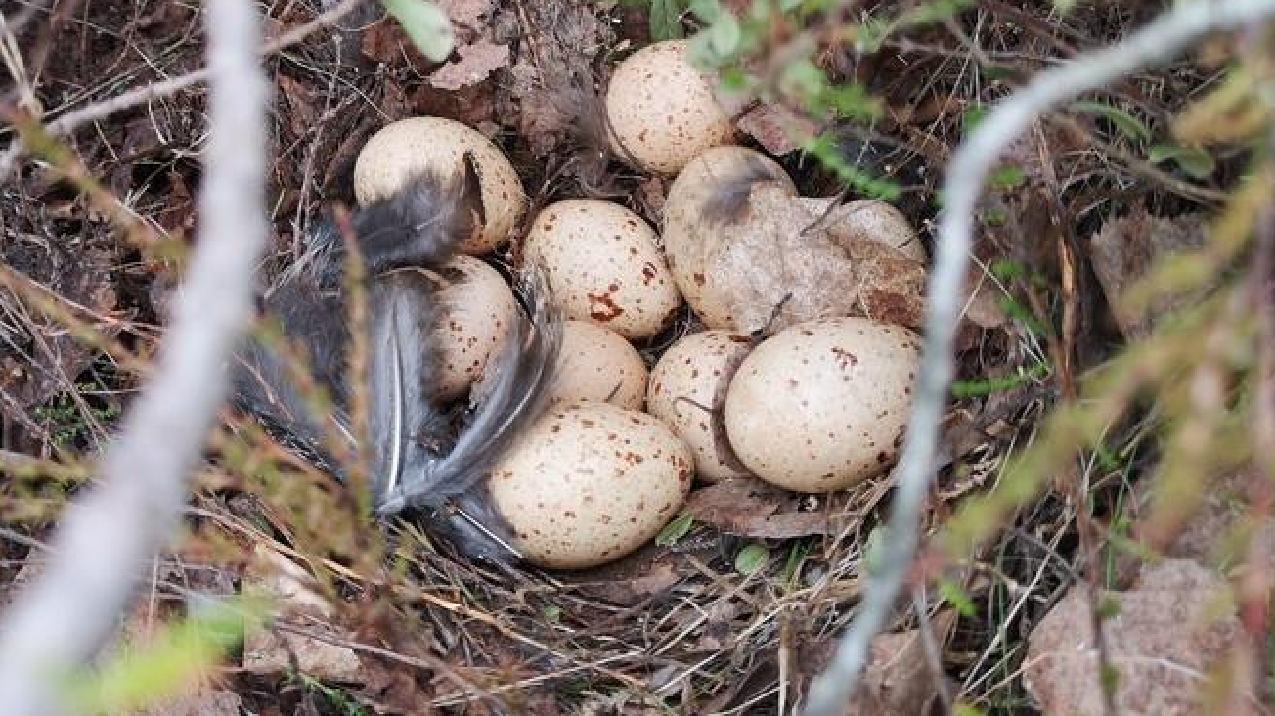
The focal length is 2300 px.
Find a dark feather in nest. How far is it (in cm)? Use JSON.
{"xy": [392, 353], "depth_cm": 61.6}
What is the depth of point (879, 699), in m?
0.522
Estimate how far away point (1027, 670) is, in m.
0.510
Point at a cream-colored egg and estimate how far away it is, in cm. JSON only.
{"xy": [589, 484], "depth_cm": 58.3}
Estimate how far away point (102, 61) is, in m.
0.642
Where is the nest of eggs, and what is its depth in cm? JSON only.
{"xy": [648, 435], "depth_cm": 59.7}
